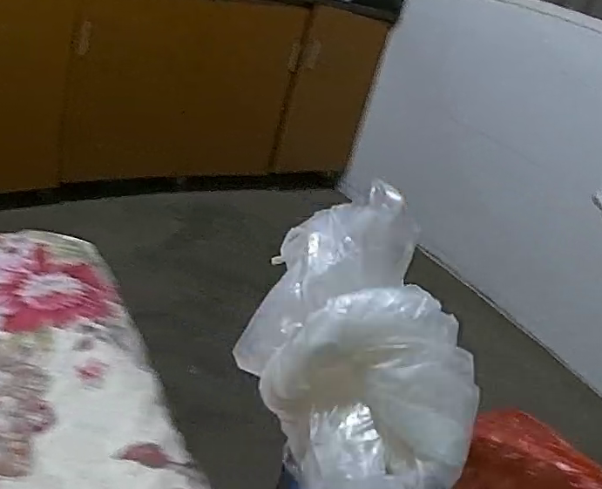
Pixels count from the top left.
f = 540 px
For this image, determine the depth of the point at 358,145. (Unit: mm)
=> 2186 mm.
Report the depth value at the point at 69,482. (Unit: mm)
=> 259 mm.
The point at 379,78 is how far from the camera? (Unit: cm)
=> 206.4 cm.
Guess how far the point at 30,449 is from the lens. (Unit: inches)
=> 10.8 in.
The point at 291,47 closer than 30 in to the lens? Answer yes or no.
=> No.
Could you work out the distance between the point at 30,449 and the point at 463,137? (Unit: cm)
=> 170.6 cm.
